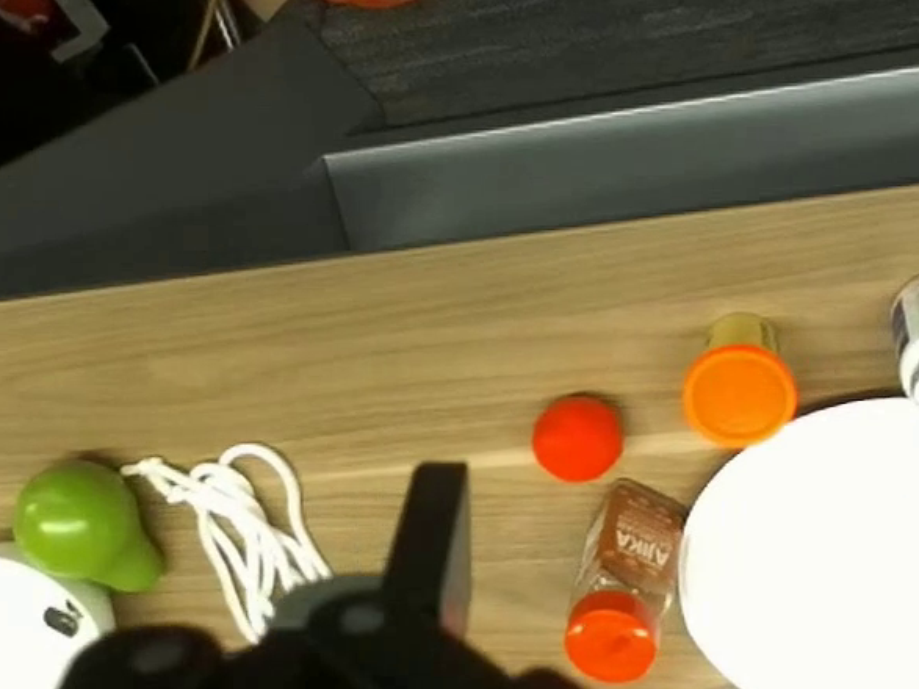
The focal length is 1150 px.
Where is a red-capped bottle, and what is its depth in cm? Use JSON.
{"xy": [631, 550], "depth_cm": 56.3}
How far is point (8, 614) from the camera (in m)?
0.72
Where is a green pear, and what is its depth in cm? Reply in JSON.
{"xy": [86, 523], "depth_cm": 64.4}
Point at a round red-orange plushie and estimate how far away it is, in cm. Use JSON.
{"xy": [578, 437], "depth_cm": 56.5}
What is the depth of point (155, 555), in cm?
69.7
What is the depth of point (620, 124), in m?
1.40
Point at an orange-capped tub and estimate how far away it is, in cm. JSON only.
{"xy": [738, 395], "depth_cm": 52.7}
